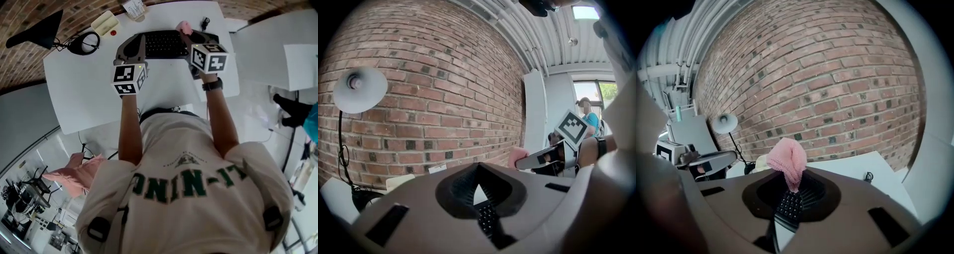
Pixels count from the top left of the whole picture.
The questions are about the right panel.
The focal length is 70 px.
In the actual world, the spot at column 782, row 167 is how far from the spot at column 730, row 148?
97.2 cm
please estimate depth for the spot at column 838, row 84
27.4 cm
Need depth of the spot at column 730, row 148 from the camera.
69.6 cm
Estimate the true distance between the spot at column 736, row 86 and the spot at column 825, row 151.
72.2 cm
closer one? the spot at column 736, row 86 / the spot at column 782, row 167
the spot at column 782, row 167
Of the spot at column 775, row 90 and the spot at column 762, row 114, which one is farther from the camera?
the spot at column 762, row 114
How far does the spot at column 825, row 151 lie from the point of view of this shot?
39.3 cm
